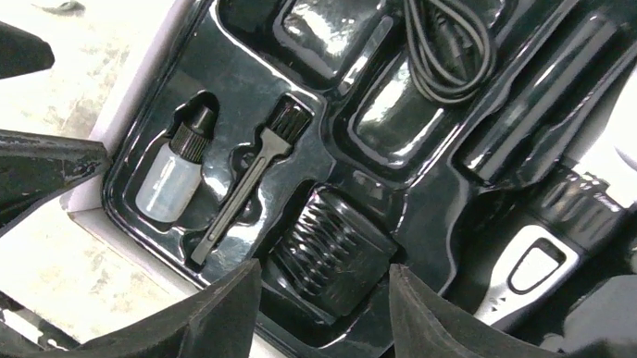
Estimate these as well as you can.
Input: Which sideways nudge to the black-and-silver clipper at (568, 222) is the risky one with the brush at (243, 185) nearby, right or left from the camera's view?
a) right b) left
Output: b)
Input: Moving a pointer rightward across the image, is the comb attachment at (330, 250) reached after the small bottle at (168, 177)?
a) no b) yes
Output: b)
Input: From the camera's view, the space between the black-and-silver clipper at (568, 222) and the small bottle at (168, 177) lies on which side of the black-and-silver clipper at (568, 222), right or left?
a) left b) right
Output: a)
